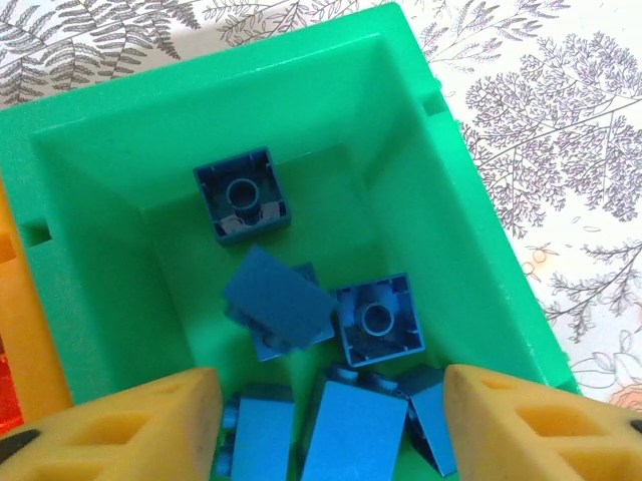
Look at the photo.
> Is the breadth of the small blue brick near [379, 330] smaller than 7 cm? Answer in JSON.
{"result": true}
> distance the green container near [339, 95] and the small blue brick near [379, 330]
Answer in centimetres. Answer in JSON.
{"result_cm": 9.0}
